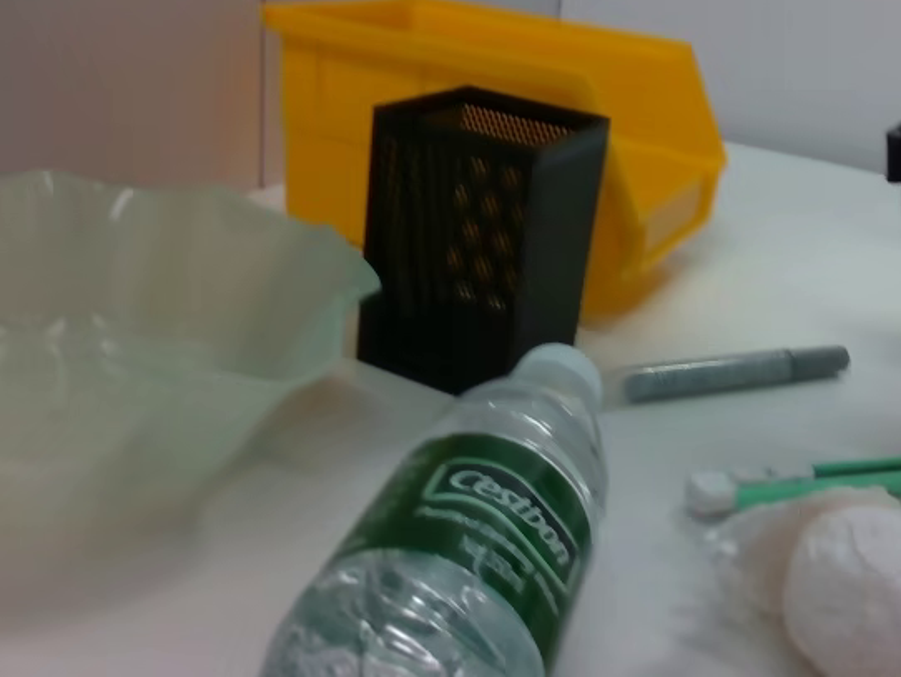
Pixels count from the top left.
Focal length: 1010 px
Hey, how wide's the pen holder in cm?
9.5
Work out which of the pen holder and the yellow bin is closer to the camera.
pen holder
